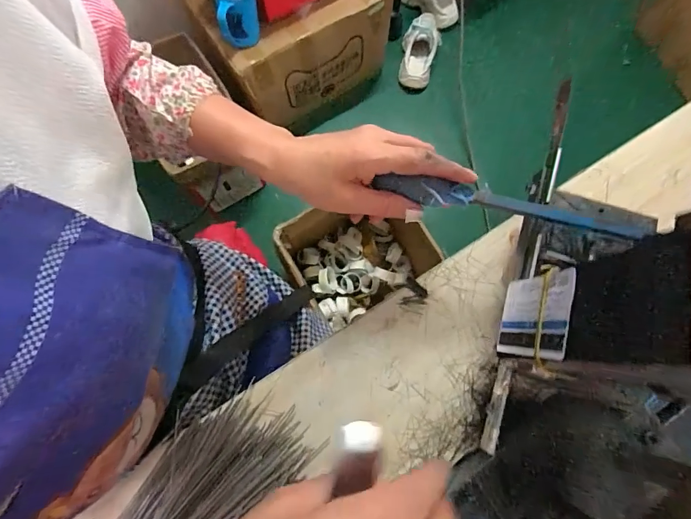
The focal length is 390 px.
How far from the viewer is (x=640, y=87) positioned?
1.144 metres

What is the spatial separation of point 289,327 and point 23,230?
1.124 ft

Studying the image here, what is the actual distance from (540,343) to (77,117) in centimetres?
28.8

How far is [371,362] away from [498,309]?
136 millimetres

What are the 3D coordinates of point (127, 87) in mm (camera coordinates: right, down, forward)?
(-170, -134, 306)

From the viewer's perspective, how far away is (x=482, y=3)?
117.0cm

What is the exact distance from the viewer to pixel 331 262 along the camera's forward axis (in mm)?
1033

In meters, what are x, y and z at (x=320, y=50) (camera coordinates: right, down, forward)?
(-0.061, -0.513, 0.962)

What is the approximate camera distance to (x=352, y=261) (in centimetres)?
102.3

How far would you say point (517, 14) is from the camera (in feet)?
3.767

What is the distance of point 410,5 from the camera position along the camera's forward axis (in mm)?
1214

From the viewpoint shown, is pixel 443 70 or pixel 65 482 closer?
pixel 65 482

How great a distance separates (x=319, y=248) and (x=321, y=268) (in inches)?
2.51

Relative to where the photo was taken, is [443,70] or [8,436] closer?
[8,436]

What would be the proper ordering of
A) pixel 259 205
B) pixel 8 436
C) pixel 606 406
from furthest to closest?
pixel 259 205 → pixel 606 406 → pixel 8 436

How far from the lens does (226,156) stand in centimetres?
31.4

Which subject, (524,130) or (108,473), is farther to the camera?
(524,130)

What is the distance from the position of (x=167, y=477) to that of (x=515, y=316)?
0.322m

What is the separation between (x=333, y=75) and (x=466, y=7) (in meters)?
0.513

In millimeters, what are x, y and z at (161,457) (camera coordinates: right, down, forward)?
(-167, 180, 356)

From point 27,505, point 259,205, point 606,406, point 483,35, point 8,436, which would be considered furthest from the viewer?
point 483,35

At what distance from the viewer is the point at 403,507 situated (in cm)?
18.0

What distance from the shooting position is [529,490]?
32.8 cm
